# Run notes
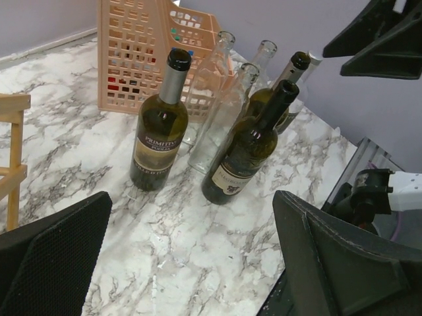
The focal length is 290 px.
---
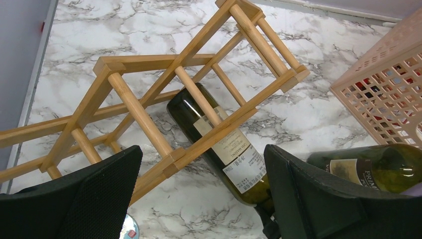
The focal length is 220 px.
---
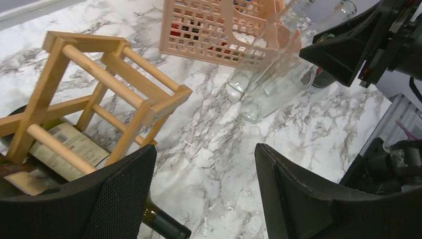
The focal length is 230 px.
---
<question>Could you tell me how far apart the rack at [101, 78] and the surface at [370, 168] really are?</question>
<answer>608 mm.</answer>
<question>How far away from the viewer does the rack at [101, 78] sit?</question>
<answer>224 mm.</answer>
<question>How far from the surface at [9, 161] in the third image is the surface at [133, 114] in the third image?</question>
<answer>220 mm.</answer>
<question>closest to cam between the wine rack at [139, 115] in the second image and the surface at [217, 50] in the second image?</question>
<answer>The wine rack at [139, 115] in the second image.</answer>
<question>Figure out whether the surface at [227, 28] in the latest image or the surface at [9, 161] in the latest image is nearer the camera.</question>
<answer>The surface at [9, 161] in the latest image.</answer>
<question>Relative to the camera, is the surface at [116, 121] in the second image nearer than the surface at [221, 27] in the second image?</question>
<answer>Yes.</answer>
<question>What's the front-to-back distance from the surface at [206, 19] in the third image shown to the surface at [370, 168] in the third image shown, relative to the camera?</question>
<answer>109 mm.</answer>
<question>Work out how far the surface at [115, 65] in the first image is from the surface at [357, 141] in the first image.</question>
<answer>715 mm.</answer>
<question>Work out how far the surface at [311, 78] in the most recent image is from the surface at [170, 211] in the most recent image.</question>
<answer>338 mm.</answer>
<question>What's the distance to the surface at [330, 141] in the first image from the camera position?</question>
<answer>796 mm.</answer>
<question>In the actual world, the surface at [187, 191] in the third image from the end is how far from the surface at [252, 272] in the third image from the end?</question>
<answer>194 mm.</answer>
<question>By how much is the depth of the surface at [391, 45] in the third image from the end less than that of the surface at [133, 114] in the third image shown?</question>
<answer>150 mm.</answer>
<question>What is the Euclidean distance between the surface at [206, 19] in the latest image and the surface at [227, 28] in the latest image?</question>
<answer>45 mm.</answer>
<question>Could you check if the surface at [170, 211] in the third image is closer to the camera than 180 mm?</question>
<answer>No.</answer>
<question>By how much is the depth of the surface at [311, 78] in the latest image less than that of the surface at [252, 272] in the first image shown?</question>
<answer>156 mm.</answer>
